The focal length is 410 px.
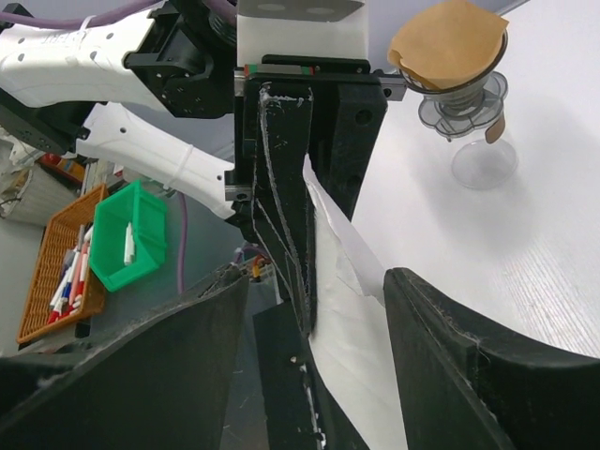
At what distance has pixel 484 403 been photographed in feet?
0.200

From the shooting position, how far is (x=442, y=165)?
0.576m

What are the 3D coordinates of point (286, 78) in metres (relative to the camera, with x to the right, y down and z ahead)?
(-0.005, -0.061, 0.168)

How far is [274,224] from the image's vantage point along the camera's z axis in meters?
0.216

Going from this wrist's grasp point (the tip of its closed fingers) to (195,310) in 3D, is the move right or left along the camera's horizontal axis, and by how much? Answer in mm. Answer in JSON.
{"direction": "left", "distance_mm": 31}

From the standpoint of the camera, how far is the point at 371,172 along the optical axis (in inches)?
25.12

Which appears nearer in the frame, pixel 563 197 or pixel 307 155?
pixel 307 155

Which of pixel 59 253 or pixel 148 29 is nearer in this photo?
pixel 148 29

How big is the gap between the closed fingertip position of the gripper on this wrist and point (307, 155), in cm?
5.9

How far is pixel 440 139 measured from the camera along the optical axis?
1.968 ft

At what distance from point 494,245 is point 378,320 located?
15.07 inches

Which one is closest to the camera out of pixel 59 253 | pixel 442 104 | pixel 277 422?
pixel 442 104

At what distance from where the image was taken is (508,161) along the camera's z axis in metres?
0.526

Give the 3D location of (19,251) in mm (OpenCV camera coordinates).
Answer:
(-1708, 162, 2538)

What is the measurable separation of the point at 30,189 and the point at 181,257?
2.247 m

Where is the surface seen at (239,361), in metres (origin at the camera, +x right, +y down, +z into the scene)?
(-0.088, 0.200, 0.600)

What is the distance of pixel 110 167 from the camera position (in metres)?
1.058

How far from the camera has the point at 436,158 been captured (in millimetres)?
588

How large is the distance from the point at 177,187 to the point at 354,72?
37.0 cm

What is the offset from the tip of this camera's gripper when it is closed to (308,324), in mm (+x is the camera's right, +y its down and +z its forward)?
(-1, 31, 49)

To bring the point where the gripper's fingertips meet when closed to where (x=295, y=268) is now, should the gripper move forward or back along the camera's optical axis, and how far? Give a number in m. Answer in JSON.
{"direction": "forward", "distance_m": 0.058}

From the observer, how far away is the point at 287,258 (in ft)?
0.726

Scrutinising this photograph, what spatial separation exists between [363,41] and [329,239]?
89 millimetres

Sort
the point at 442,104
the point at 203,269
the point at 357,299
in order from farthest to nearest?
the point at 203,269, the point at 442,104, the point at 357,299

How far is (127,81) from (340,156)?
0.209 m

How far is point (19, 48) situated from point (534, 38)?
0.659m

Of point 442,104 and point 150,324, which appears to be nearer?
point 150,324
